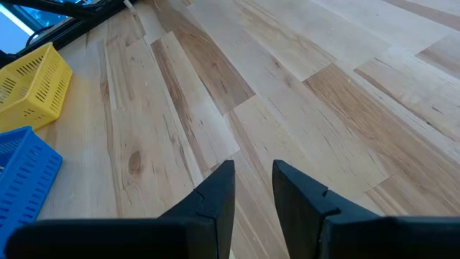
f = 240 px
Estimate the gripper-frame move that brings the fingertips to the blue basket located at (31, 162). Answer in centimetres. Left by 24.2 centimetres, down by 7.2 centimetres, forward by 13.8 centimetres
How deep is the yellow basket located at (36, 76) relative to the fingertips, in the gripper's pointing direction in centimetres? 26.1 centimetres
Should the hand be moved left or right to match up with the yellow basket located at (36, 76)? Left
